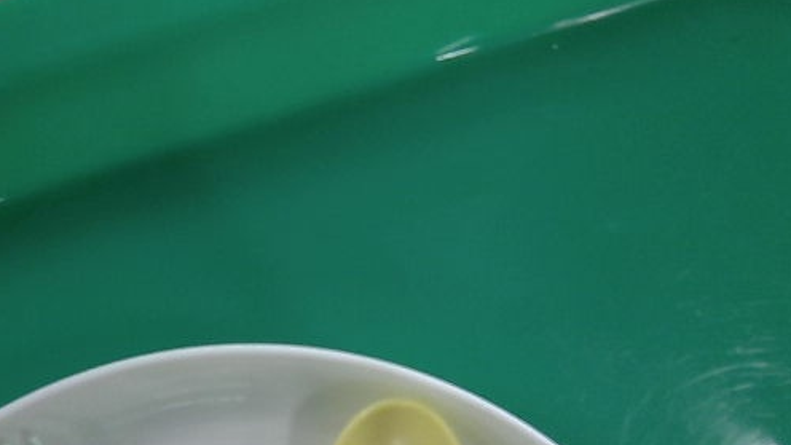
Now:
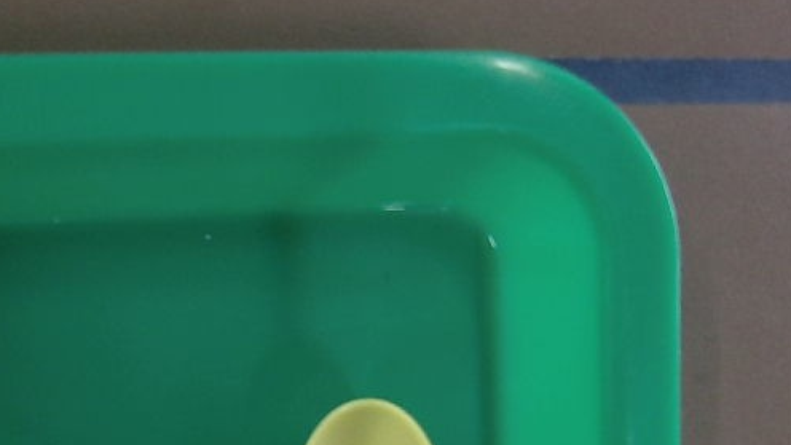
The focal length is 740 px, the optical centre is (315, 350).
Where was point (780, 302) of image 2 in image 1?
out of view
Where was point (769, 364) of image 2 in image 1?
out of view
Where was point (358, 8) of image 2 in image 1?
out of view
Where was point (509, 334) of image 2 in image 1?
out of view
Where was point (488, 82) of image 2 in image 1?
out of view
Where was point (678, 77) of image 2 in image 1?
out of view
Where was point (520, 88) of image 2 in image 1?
out of view
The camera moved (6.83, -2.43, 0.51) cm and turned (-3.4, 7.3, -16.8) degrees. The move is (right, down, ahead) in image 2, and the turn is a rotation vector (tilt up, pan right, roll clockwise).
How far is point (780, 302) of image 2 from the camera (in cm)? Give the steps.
Same point in image 1: out of view, so can't triangulate
Estimated depth: about 17.4 cm
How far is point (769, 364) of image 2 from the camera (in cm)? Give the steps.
Same point in image 1: out of view, so can't triangulate
Estimated depth: about 17.6 cm
